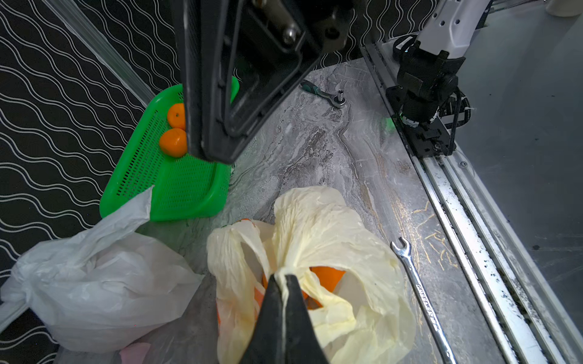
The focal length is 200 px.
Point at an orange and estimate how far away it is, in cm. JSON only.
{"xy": [173, 139], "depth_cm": 53.8}
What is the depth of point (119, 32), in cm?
57.9
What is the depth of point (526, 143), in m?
0.373
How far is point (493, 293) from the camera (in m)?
0.283
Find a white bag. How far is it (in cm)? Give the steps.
Position in the image: (104, 283)
Edges: (66, 238), (124, 346)
Size in the image = sqrt((124 - 66)^2 + (346 - 238)^2) = 123 px
Actual size ≈ 17.6 cm
Depth = focal length * actual size / size in the image = 200 * 17.6 / 123 = 28.6 cm
